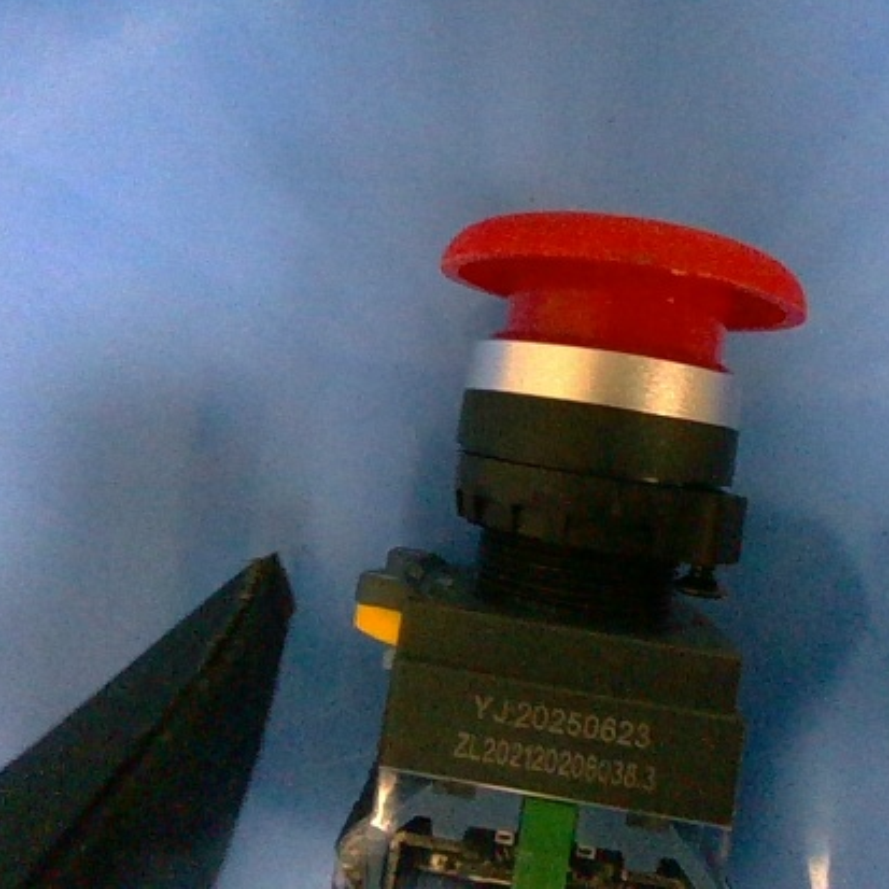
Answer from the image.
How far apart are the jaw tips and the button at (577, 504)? About 27 mm
